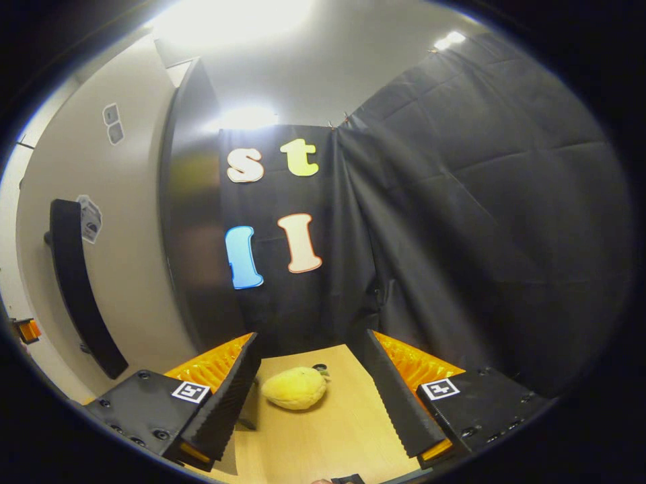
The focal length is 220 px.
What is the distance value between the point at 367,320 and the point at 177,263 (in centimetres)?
94.2

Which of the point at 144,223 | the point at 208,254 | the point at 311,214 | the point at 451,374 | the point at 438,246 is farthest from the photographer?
the point at 311,214

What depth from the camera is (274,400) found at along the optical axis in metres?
0.41

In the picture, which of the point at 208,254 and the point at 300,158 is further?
the point at 300,158

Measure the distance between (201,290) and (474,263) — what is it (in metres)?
0.69

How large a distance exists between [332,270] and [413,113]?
0.92 meters

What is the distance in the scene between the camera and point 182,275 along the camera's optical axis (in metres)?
0.27

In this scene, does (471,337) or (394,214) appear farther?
(394,214)

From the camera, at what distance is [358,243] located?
1058 millimetres

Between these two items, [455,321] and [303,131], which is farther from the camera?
[303,131]

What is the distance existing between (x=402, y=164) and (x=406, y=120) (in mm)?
223

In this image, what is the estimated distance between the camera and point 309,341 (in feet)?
3.14

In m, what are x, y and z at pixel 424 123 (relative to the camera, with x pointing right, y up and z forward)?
(0.384, 0.499, 0.619)

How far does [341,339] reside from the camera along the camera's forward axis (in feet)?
3.36

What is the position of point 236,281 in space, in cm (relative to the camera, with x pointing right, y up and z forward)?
(-36.1, -19.0, 83.6)

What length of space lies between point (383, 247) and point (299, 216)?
43.8cm

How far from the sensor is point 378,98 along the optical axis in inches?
32.75

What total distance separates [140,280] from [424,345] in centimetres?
88.9

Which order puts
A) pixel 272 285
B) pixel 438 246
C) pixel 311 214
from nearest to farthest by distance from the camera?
pixel 438 246, pixel 272 285, pixel 311 214

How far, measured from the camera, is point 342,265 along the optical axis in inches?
42.84

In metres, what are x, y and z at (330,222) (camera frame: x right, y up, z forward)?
(0.038, 0.120, 1.140)

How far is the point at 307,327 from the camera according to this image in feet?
3.18

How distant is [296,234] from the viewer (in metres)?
1.02
